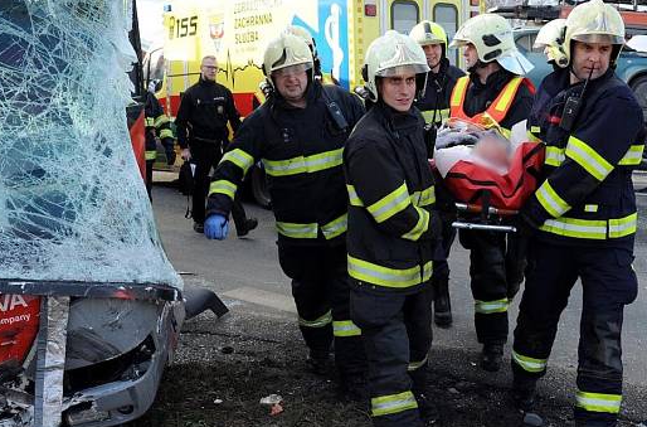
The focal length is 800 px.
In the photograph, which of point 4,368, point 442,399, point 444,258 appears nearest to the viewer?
point 4,368

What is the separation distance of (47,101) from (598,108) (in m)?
2.18

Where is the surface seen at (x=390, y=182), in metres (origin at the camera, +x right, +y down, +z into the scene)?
(0.26, -0.12, 3.13)

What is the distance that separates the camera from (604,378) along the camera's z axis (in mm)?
3323

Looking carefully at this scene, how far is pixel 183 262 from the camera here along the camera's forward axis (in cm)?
707

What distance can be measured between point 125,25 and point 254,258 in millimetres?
3820

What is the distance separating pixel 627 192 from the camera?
338 cm

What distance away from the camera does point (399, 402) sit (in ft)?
10.3

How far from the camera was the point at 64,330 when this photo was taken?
2.66 meters

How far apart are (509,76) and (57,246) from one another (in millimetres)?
2764

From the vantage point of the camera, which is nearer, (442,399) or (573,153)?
(573,153)

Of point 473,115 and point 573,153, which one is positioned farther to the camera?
point 473,115

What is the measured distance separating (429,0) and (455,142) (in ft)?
18.9

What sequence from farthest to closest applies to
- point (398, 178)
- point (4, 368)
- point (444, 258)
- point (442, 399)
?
1. point (444, 258)
2. point (442, 399)
3. point (398, 178)
4. point (4, 368)

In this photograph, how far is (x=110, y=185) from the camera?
3040 mm

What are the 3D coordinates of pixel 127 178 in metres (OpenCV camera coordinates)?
(-0.77, -0.14, 3.13)

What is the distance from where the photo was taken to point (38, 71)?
3.05 meters

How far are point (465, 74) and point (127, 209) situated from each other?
285cm

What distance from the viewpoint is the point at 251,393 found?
159 inches

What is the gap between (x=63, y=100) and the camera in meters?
3.10

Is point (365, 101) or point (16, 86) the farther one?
point (365, 101)

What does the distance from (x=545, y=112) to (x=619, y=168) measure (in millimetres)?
424

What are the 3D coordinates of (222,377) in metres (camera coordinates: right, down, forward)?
(-0.54, 0.88, 4.26)
